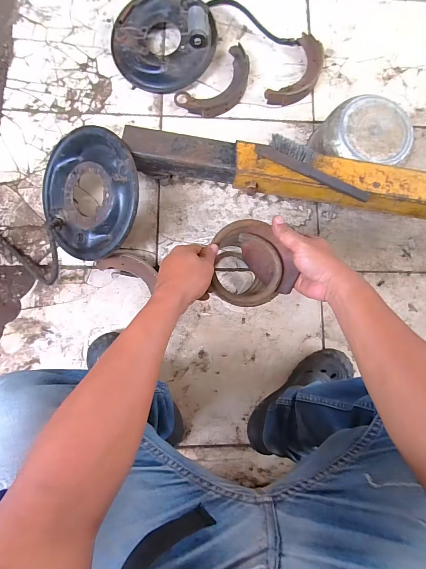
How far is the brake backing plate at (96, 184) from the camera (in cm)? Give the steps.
Edge pixels: (90, 125), (90, 261)
Real size across the view ≈ 29.2 cm
Size in pixels = 261 - 125 = 136 px
Focal length ≈ 300 px
Depth = focal length * real size / size in pixels = 300 * 29.2 / 136 = 64.4 cm
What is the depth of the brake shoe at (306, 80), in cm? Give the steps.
Edge pixels: (313, 36), (270, 105)
Real size across the view ≈ 21.7 cm
Size in pixels = sqrt((313 - 270)^2 + (105 - 36)^2) = 81 px
Depth = focal length * real size / size in pixels = 300 * 21.7 / 81 = 80.4 cm
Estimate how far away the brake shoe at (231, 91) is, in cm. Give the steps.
Edge pixels: (177, 105), (243, 48)
Real size across the view ≈ 22.8 cm
Size in pixels = sqrt((243 - 177)^2 + (105 - 48)^2) = 87 px
Depth = focal length * real size / size in pixels = 300 * 22.8 / 87 = 78.6 cm
